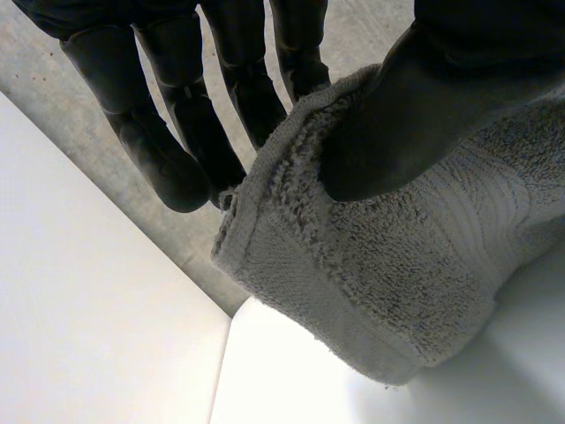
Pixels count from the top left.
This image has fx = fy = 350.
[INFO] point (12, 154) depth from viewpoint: 51.1 cm
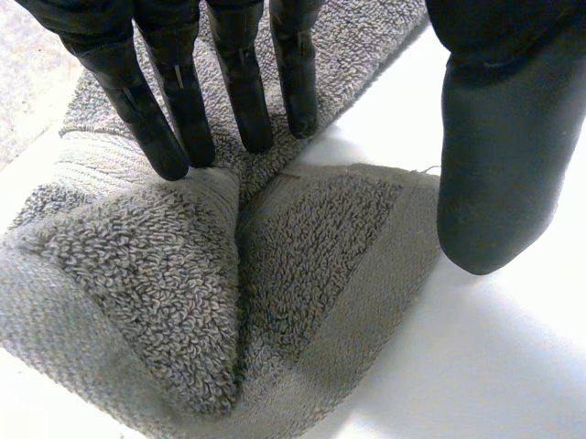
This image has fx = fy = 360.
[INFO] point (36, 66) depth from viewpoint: 56.7 cm
